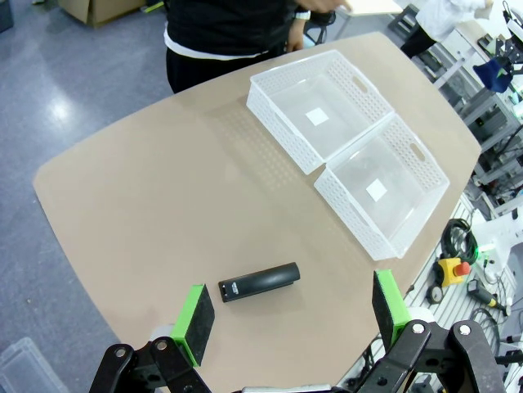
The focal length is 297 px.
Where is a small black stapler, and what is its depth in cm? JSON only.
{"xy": [259, 281], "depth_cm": 41.6}
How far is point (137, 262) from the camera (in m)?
0.41
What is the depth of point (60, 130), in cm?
133.1
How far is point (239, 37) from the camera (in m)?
0.65
